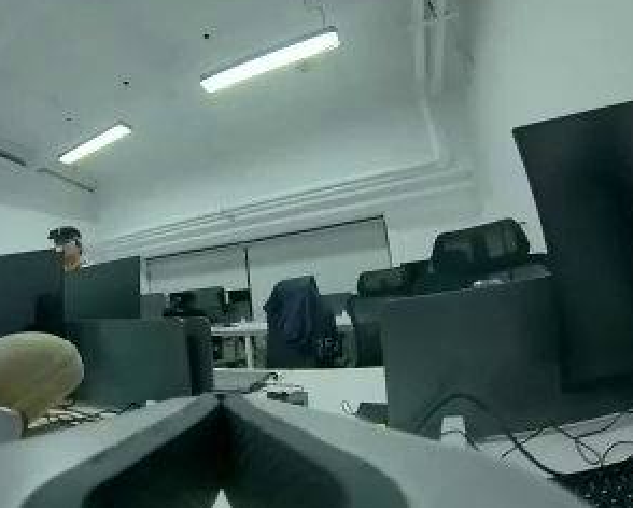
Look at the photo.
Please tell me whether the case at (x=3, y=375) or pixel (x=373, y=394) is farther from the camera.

Pixel (x=373, y=394) is the farther one.

